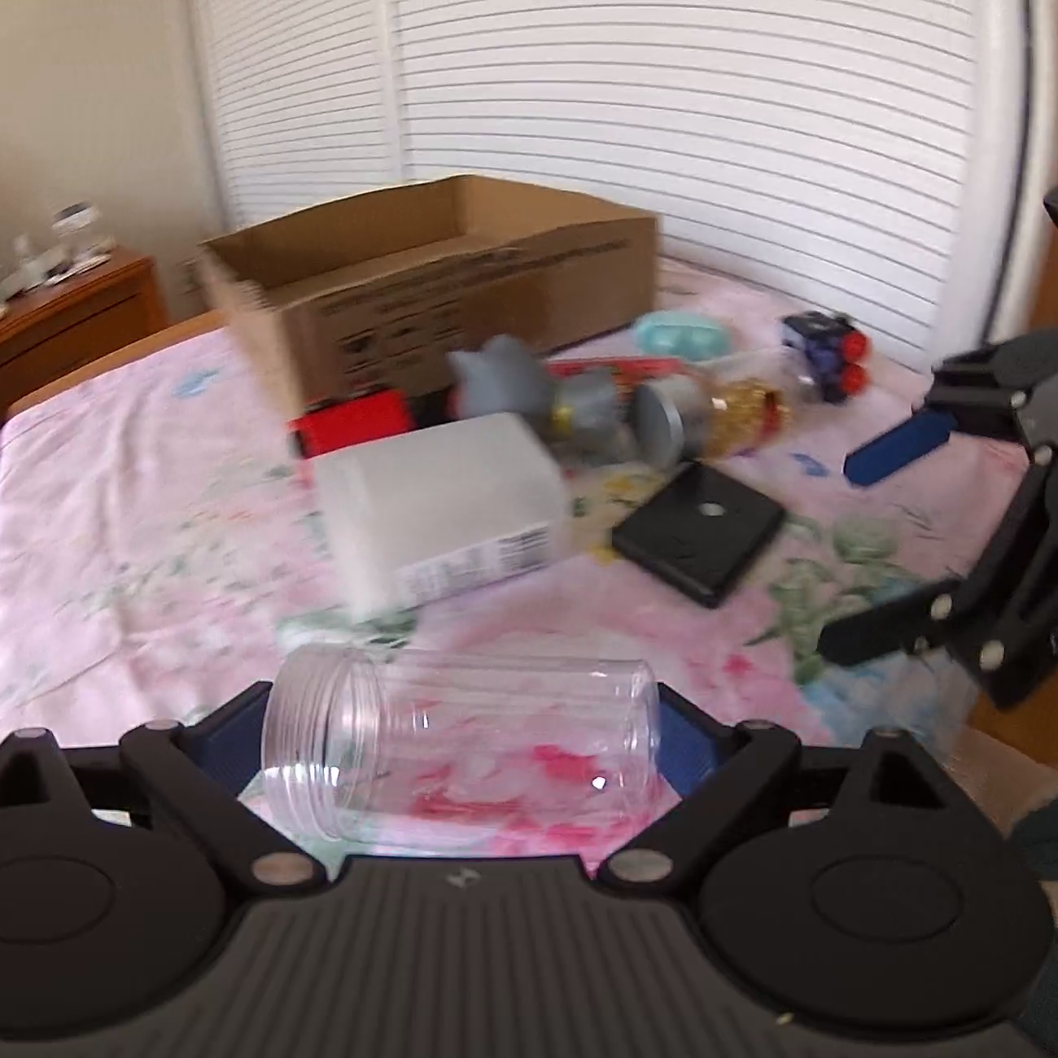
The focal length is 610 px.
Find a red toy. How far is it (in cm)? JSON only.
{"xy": [351, 424], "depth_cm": 23.7}
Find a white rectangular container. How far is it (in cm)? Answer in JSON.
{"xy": [445, 505], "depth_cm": 19.7}
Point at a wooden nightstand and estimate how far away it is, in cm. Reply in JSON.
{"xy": [54, 334], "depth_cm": 88.6}
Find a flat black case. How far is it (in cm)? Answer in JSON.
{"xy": [701, 530], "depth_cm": 22.2}
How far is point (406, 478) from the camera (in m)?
0.206
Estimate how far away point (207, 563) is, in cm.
24.2
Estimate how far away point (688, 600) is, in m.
0.208
